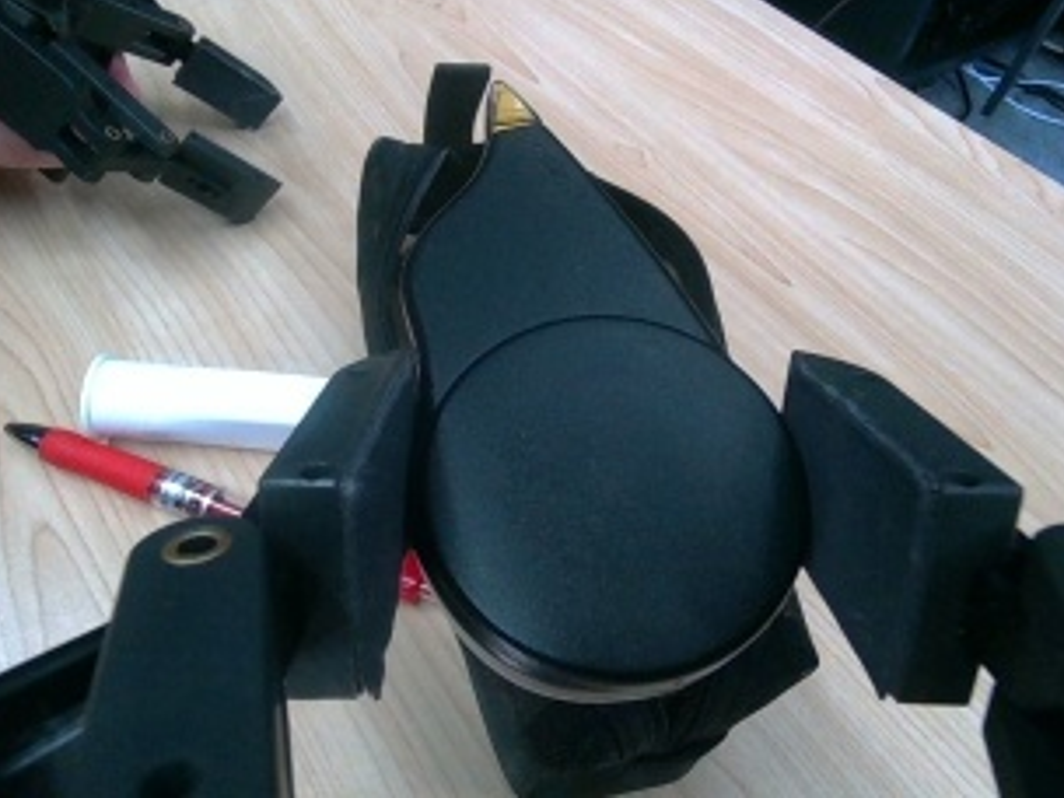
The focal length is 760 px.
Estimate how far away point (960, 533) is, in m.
0.07
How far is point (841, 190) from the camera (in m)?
0.37
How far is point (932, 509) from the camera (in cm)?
6.9
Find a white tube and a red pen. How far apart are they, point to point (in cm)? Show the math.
White tube: at (232, 407), depth ~ 23.0 cm
Red pen: at (120, 470), depth ~ 22.6 cm
Difference in the image plane ~ 3.7 cm
Depth difference = 23.0 - 22.6 = 0.4 cm
Distance = sqrt(difference in the image plane**2 + depth difference**2) = sqrt(3.7**2 + 0.4**2) = 3.7 cm
